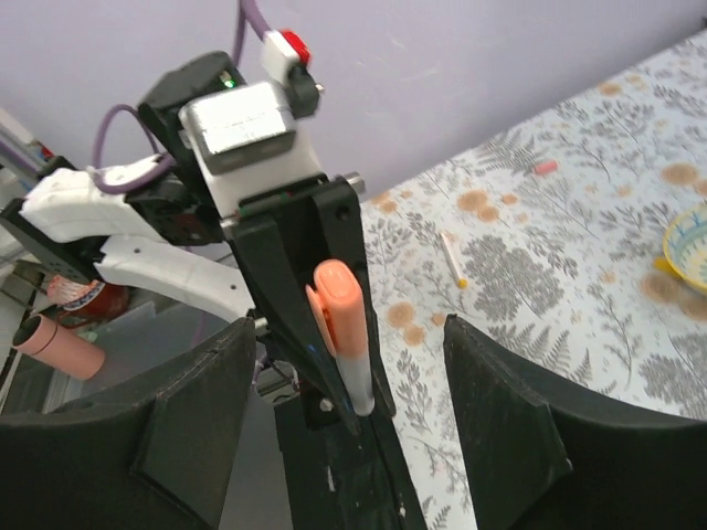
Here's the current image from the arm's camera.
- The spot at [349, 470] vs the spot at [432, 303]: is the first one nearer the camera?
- Yes
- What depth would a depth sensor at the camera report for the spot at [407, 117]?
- 72.2 centimeters
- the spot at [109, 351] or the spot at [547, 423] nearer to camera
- The spot at [547, 423]
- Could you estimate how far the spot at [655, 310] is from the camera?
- 46.4 centimeters
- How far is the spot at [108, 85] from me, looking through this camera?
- 59.2 centimeters
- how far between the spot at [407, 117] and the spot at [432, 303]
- 32.9 centimeters
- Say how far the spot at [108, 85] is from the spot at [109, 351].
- 47.4 centimeters
